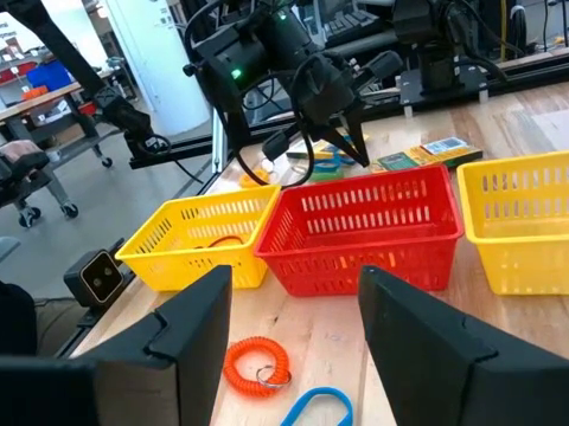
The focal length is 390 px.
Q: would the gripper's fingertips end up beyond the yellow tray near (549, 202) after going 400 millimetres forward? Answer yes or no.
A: Yes.
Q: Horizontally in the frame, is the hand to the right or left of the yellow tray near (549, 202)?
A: Left.
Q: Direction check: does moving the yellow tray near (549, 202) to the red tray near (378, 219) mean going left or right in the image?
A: Left.
